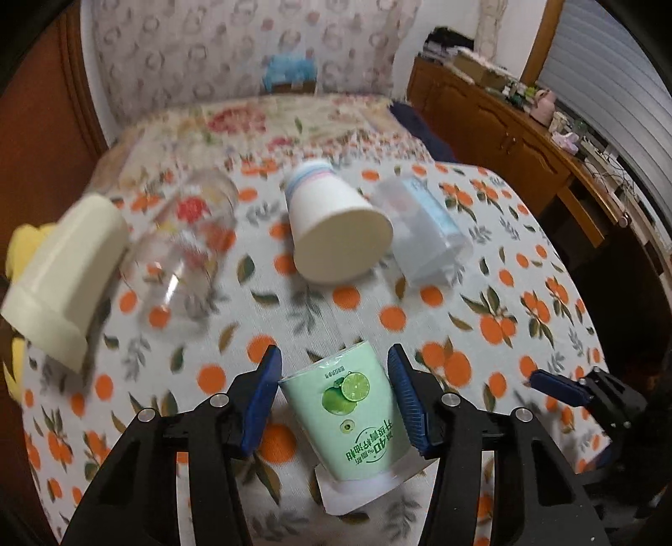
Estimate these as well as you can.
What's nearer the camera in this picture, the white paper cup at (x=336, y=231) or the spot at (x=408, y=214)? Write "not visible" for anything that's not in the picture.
white paper cup at (x=336, y=231)
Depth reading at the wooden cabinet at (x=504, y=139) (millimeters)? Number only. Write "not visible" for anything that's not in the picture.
1017
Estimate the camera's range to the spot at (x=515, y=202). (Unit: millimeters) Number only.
306
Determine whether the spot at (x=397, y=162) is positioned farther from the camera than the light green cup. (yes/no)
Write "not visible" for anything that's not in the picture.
Yes.
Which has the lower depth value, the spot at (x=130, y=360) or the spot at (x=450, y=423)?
spot at (x=450, y=423)
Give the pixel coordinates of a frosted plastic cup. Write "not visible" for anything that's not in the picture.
(x=424, y=235)
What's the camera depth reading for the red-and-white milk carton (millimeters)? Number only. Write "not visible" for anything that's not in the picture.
not visible
